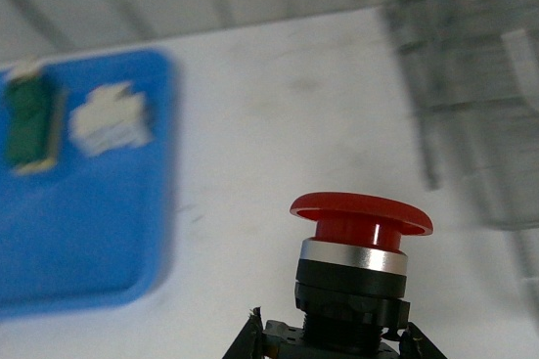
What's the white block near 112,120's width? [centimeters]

7.9

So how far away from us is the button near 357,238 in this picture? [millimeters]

87

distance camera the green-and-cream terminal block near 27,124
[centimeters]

44.0

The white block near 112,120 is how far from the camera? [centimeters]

41.3

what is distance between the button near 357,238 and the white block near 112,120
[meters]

0.406

